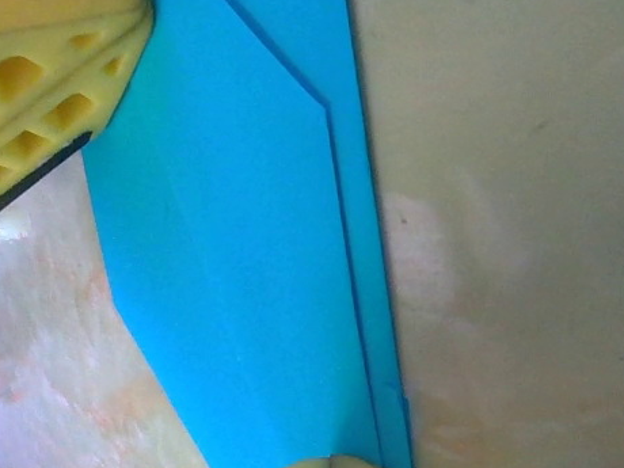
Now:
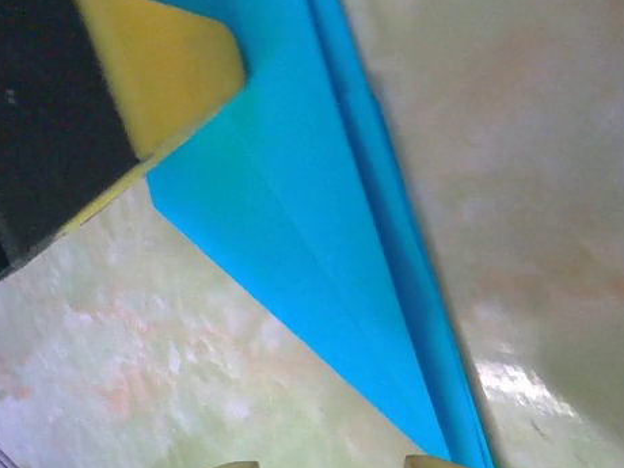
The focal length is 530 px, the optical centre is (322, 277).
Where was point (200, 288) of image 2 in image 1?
[183, 446]
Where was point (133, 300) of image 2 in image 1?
[111, 414]
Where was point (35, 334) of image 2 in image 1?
[15, 385]
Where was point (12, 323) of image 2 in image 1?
out of view
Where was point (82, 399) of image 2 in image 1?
out of view
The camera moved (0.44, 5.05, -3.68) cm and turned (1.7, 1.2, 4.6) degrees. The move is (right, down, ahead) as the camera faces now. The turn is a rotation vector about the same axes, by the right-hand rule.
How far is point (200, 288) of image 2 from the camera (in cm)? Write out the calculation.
In image 1: (183, 446)
Lens distortion: small
With the camera's turn undone = (183, 446) rotated by (-1.7, -1.2, -4.6) degrees = (184, 476)
Shift in y = 476 - 288 = 188 px
Pixels from centre = 476 - 277 = 199 px
Depth = (focal length * move down - pixels from centre * move ahead) / shift = (530 * 5.05 - 199 * (-3.68)) / 188 = (2676.5 - (-732.32)) / 188 = 3408.82 / 188 = 18.1 cm
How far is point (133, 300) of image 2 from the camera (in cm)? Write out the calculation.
In image 1: (111, 414)
Lens distortion: small
With the camera's turn undone = (111, 414) rotated by (-1.7, -1.2, -4.6) degrees = (109, 449)
Shift in y = 449 - 300 = 149 px
Pixels from centre = 449 - 277 = 172 px
Depth = (focal length * move down - pixels from centre * move ahead) / shift = (530 * 5.05 - 172 * (-3.68)) / 149 = (2676.5 - (-632.96)) / 149 = 3309.46 / 149 = 22.2 cm
